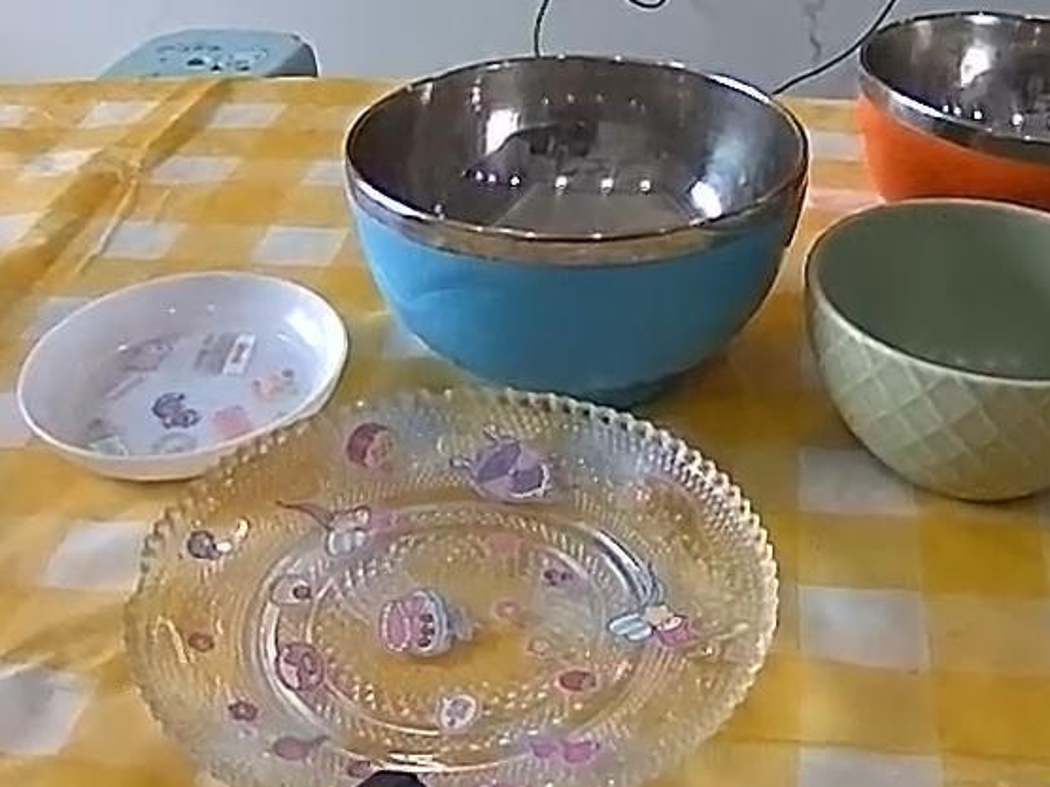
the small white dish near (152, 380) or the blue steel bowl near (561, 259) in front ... The blue steel bowl
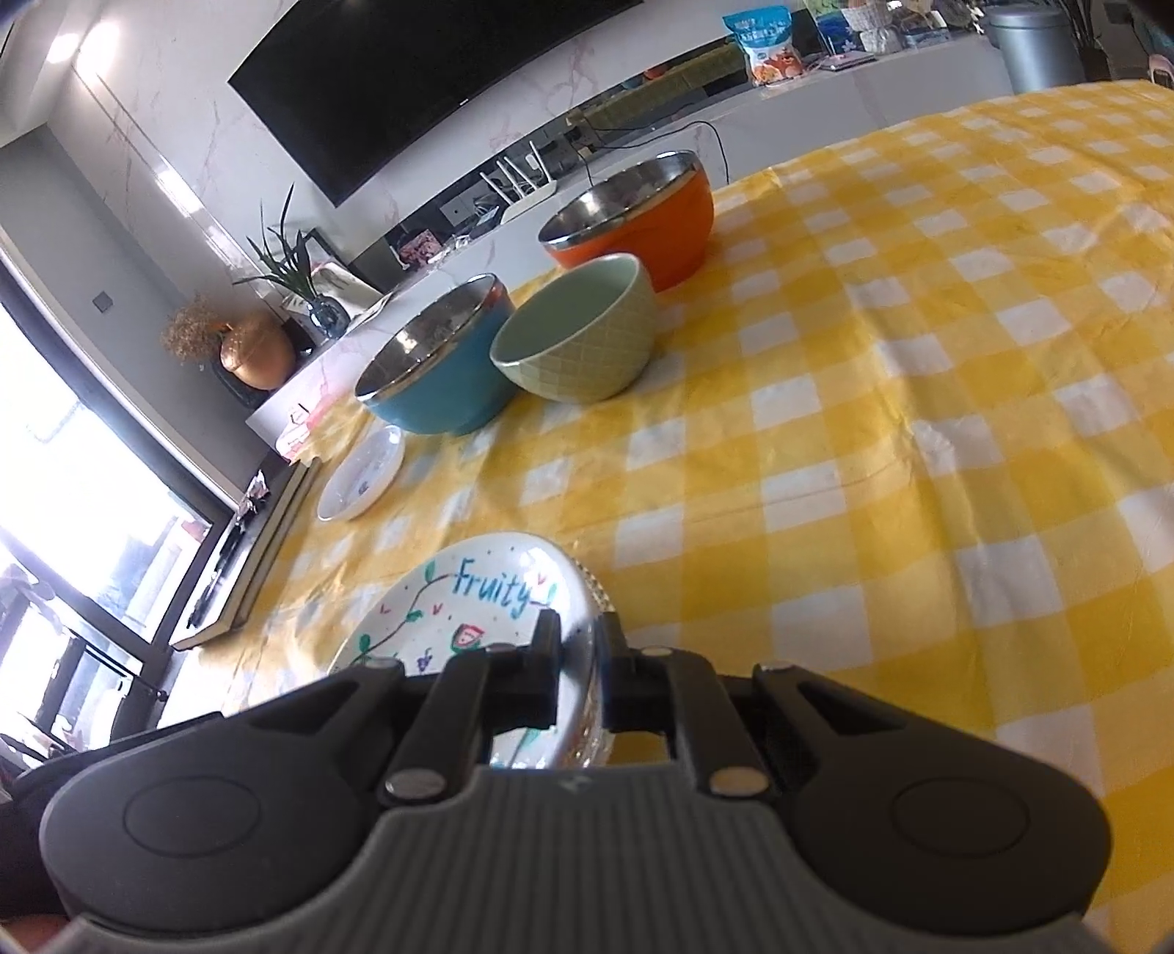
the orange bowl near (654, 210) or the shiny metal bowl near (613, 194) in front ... The orange bowl
